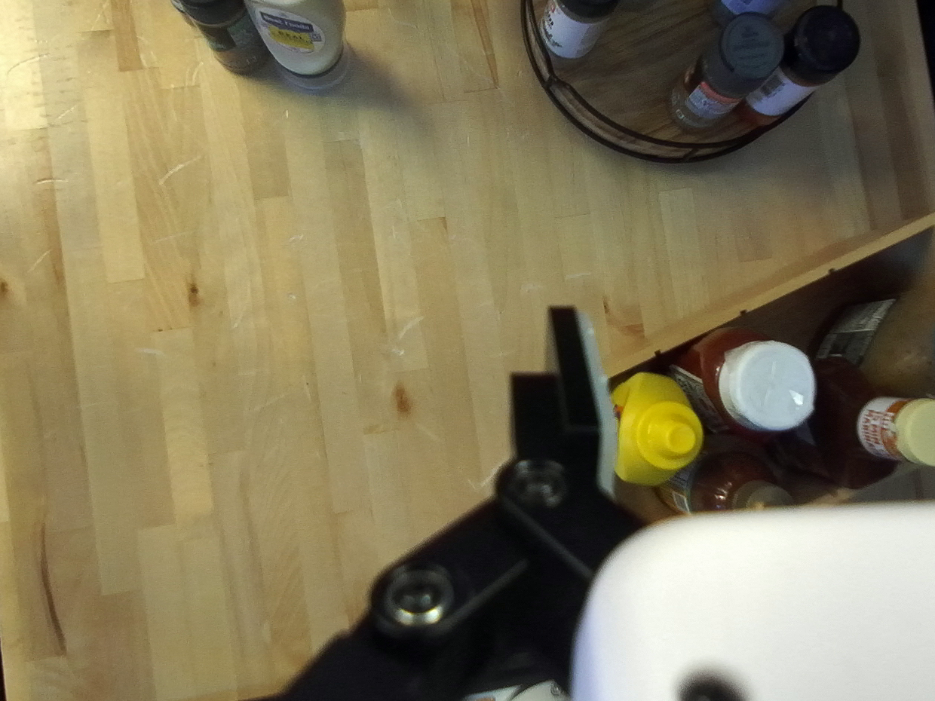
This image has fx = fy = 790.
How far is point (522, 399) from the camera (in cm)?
14.7
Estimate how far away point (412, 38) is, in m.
0.613
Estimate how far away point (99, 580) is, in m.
0.569
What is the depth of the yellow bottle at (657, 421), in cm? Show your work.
Physical size ≈ 6.7 cm
Endpoints: (655, 374), (660, 483)
Size in the image = sqrt((660 - 655)^2 + (483 - 374)^2) = 109 px
Distance from the camera = focal length * physical size / size in the image = 790 * 6.7 / 109 = 48.6 cm
